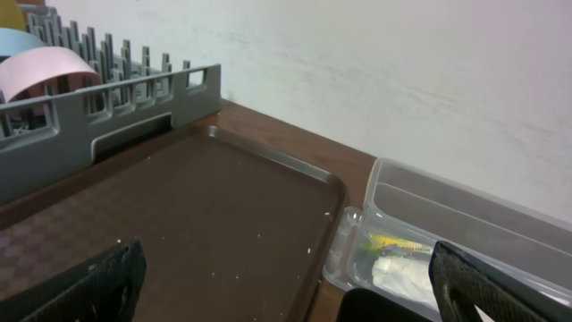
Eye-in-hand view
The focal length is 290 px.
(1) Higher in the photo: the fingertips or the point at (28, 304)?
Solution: the fingertips
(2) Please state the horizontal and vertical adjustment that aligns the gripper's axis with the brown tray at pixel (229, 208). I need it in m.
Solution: left 0.07 meters, down 0.14 meters
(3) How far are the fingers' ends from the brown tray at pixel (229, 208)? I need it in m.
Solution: approx. 0.28 meters
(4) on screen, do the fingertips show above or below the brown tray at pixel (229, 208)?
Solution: below
